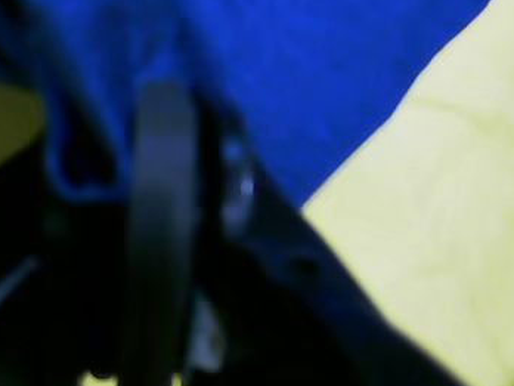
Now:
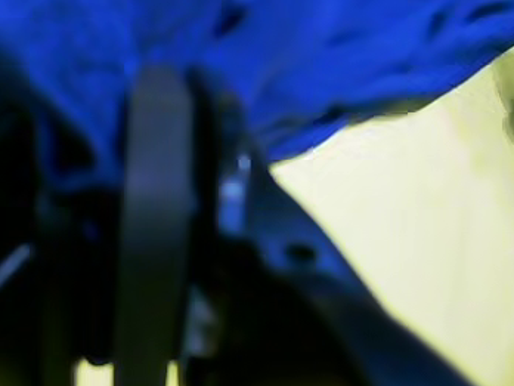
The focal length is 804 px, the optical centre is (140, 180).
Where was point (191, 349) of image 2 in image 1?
on the gripper
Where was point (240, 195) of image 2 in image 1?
on the gripper
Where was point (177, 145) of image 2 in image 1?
on the gripper
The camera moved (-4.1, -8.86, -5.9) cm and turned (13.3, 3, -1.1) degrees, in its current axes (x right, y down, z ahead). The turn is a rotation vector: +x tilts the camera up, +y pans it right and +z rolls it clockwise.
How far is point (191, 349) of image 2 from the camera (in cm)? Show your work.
Same point in image 1: it moves with the camera, so can't triangulate
Estimated depth ≈ 9.8 cm
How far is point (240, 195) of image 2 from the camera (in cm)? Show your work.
Same point in image 1: it moves with the camera, so can't triangulate
Estimated depth ≈ 9.1 cm
